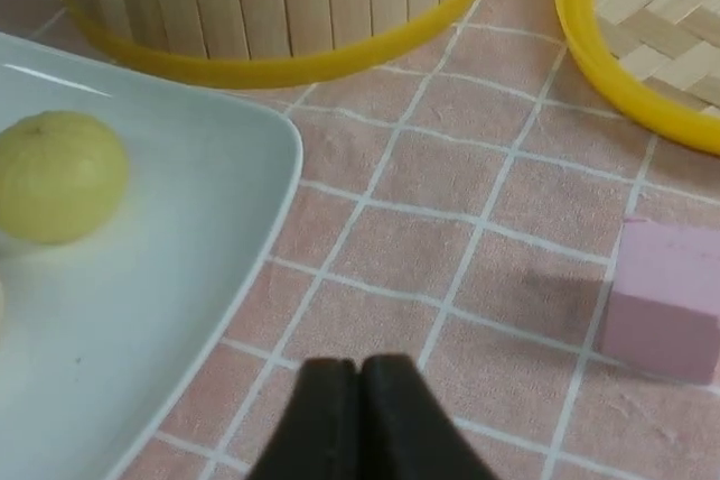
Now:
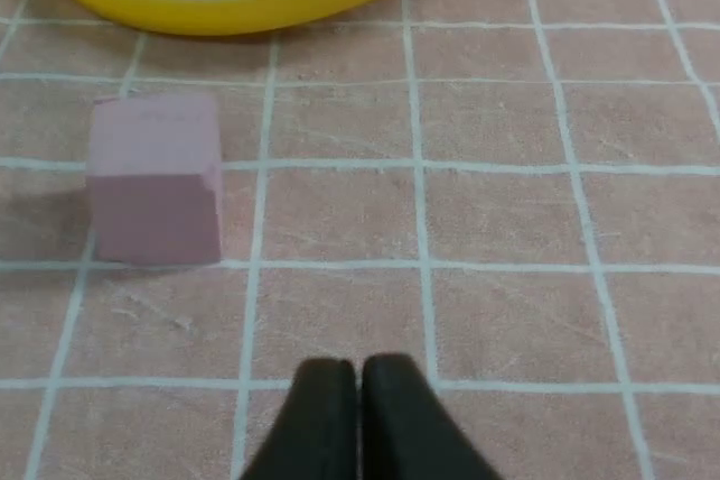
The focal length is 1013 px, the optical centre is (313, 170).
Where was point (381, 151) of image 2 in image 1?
out of view
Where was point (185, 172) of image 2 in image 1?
[705, 310]
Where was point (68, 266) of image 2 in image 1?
[571, 349]
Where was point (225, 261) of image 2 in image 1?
[713, 387]
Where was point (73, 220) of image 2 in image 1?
[577, 306]
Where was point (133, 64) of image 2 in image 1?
[644, 166]
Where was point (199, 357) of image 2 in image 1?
[681, 470]
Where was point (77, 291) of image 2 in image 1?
[577, 374]
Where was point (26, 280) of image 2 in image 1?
[535, 353]
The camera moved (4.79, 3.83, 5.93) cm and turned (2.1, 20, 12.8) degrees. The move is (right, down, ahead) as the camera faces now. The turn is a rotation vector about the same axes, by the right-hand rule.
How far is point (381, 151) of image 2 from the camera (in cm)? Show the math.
Same point in image 1: out of view, so can't triangulate
Depth by eye: about 32.2 cm
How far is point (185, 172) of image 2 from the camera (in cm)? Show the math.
Same point in image 1: (705, 310)
Lens distortion: small
With the camera's turn undone = (705, 310) rotated by (-2.1, -20, -12.8) degrees = (360, 290)
Parallax in x = 360 - 185 = 175 px
Pixels from centre = 360 - 313 = 47 px
Depth = (focal length * move right - pixels from centre * move ahead) / parallax = (1013 * 4.79 - 47 * 5.93) / 175 = (4852.27 - 278.71) / 175 = 4573.56 / 175 = 26.1 cm
